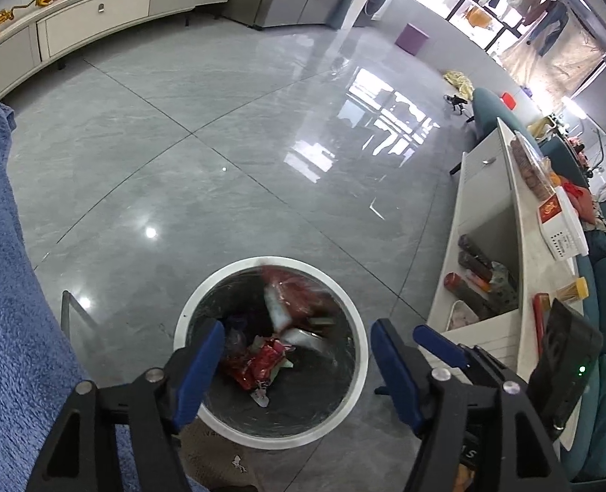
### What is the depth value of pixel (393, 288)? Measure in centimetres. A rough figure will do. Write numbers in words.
Seventy-five centimetres.

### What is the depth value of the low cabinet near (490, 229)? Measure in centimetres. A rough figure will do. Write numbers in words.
Sixty-five centimetres.

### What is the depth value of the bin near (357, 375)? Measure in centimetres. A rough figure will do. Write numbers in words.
Thirty-two centimetres.

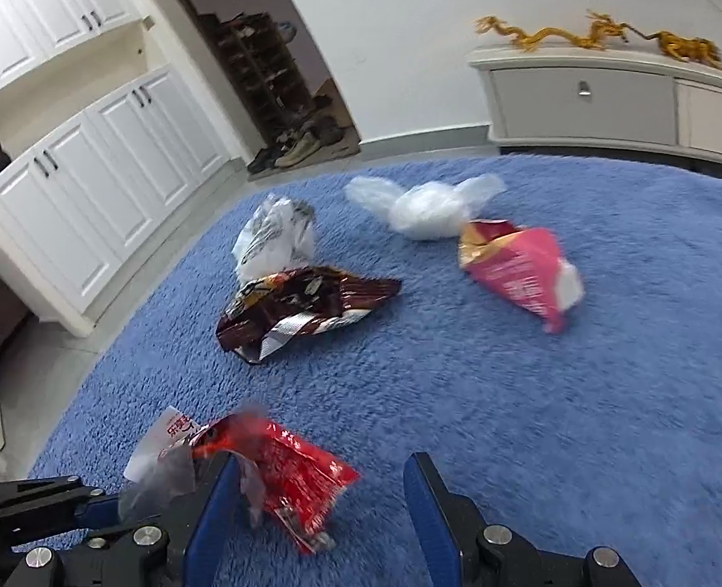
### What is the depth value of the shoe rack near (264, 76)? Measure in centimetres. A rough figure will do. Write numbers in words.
Two hundred fifty-nine centimetres.

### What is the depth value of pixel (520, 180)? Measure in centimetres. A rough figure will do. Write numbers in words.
Twenty-five centimetres.

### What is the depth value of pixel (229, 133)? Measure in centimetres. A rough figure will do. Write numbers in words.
Two hundred twenty-six centimetres.

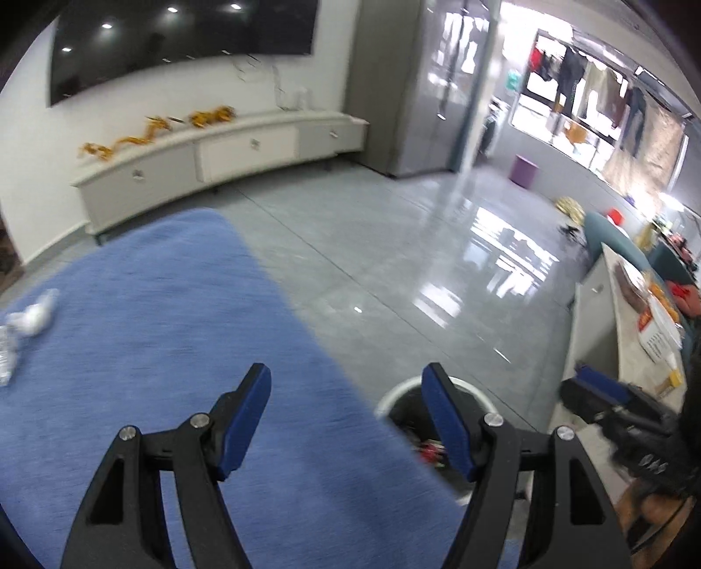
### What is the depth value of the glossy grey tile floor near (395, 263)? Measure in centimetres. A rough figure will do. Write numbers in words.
One hundred eleven centimetres.

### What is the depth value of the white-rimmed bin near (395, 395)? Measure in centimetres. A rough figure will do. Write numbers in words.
Forty-two centimetres.

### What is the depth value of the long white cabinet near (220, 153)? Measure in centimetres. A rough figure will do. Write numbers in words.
One hundred eleven centimetres.

